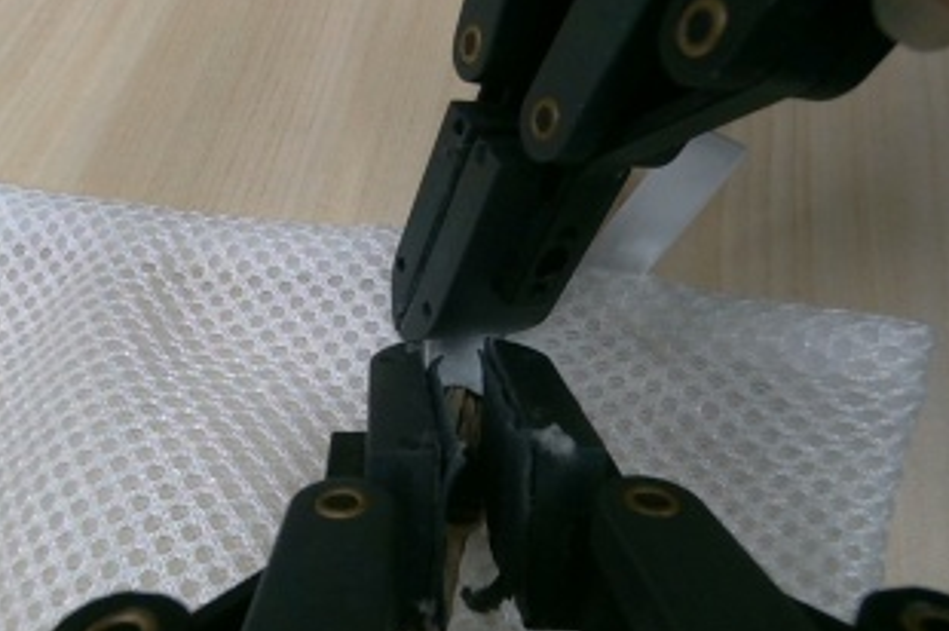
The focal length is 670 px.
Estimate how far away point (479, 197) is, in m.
0.091
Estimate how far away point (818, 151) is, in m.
0.139
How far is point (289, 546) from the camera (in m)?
0.064
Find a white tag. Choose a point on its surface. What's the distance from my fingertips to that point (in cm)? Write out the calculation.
Where the fingertips would meet: pixel (457, 393), depth ≈ 11.4 cm
White tag: pixel (668, 212), depth ≈ 11.7 cm
Ahead = object depth - fingertip depth = 11.7 - 11.4 = 0.3 cm
Right of the fingertips ≈ 3.8 cm
Down from the fingertips ≈ -3.2 cm
Straight-line distance = sqrt(ahead^2 + right^2 + down^2) = sqrt(0.3^2 + 3.8^2 + (-3.2)^2) = 5.0 cm
